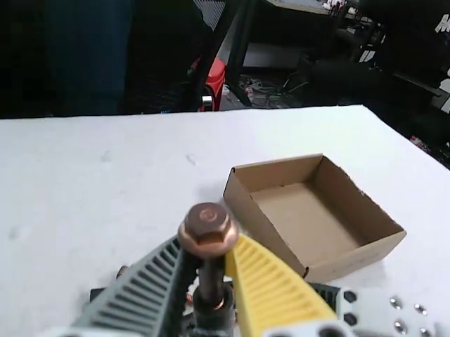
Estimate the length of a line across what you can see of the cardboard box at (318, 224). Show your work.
True size ≈ 16.2 cm
Edges: (256, 163), (361, 266)
Size in the image = √((361 - 256)² + (266 - 163)²) = 147 px
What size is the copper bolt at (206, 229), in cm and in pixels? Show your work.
True size ≈ 1.8 cm
Edges: (186, 216), (232, 246)
Size in the image = √((232 - 186)² + (246 - 216)²) = 55 px
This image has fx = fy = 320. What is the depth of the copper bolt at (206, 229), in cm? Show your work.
Distance from the camera = focal length · true size / size in the image = 320 · 1.8 / 55 = 10.5 cm
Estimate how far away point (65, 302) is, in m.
0.265
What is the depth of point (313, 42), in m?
2.219
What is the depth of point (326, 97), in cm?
177.7
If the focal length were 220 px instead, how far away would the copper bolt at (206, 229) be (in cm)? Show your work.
Distance from the camera = focal length · true size / size in the image = 220 · 1.8 / 55 = 7.2 cm
